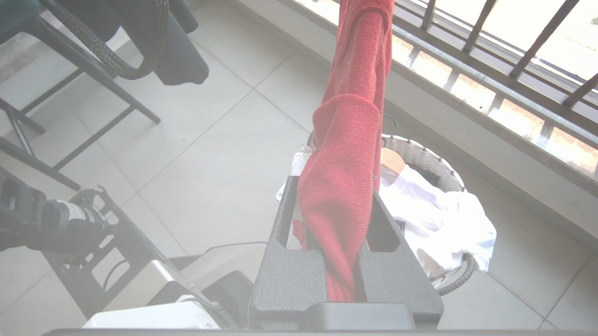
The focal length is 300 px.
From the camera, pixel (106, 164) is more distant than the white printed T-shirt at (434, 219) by 61.5 cm.
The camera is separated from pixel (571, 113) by 65.7 cm.
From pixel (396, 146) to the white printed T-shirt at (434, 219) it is 18.6 cm.
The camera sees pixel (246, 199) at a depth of 102.3 cm.
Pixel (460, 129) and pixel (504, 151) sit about 12.1 cm from each other.
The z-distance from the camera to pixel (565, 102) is 65.9 cm.
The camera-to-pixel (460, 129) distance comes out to 82.7 cm.
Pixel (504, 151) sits 77.5 cm from the camera.
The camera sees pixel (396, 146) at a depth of 68.9 cm.
